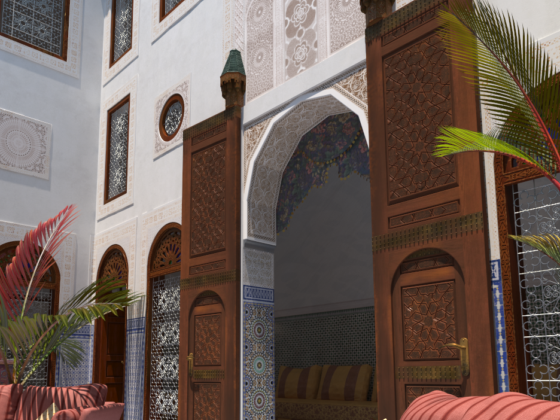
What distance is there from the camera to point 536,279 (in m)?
4.27

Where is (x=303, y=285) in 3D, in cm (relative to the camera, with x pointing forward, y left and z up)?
(619, -28, -90)

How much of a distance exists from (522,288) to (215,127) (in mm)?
2412

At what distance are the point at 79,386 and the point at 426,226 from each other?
2357 mm

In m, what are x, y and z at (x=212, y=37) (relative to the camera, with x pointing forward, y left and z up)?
(4.23, 0.51, 1.28)

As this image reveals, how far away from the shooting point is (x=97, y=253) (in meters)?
5.08

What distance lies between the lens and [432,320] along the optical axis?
229 centimetres

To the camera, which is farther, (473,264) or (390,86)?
(390,86)

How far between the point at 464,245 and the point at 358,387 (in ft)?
10.5

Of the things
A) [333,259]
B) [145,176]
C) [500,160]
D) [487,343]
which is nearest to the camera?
[487,343]

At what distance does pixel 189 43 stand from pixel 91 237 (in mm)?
2055

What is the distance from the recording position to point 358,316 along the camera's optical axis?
5507 mm

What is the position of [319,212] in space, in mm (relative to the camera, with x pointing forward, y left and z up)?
(6255, -469, -30)

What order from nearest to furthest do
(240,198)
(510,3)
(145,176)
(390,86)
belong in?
1. (510,3)
2. (390,86)
3. (240,198)
4. (145,176)

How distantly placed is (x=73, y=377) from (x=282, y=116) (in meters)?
3.12

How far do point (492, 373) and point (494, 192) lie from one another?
30.4 inches

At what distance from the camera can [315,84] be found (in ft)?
10.6

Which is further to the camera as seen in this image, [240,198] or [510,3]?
[240,198]

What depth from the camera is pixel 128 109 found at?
201 inches

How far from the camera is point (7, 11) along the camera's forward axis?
7.16 metres

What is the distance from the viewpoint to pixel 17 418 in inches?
121

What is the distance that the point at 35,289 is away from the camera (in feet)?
24.0

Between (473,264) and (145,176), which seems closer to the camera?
(473,264)
